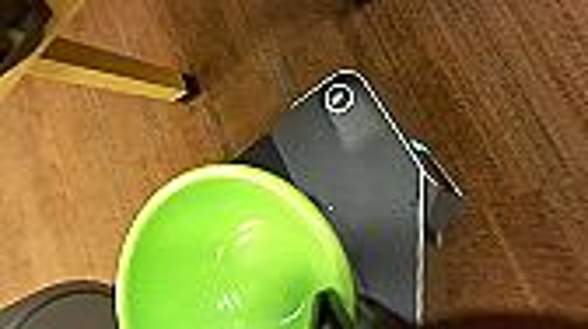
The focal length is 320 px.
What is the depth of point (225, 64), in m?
1.083
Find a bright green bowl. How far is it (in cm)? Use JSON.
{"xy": [232, 257], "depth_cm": 16.6}
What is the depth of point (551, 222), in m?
0.690
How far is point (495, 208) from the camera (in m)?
0.734
